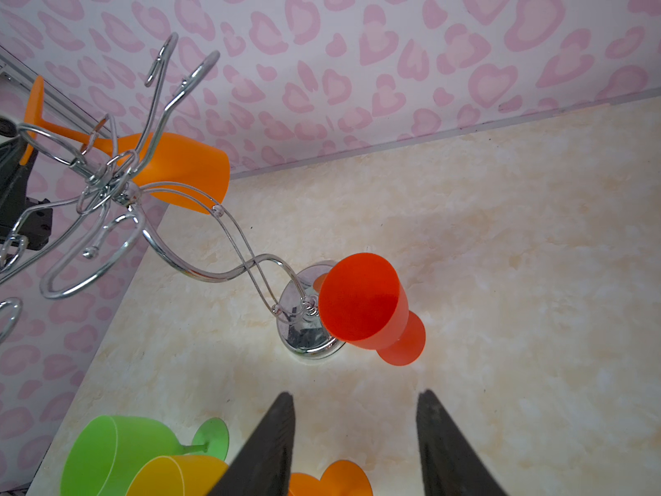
Question: What's the spatial distance between the surface at (314, 457) and the surface at (610, 250)? A rough figure will do.
Answer: 45 centimetres.

Question: is the surface at (385, 105) behind the surface at (610, 250) depth-wise
Answer: Yes.

Question: The surface at (577, 356) or the surface at (314, 457), farther from camera?
Answer: The surface at (314, 457).

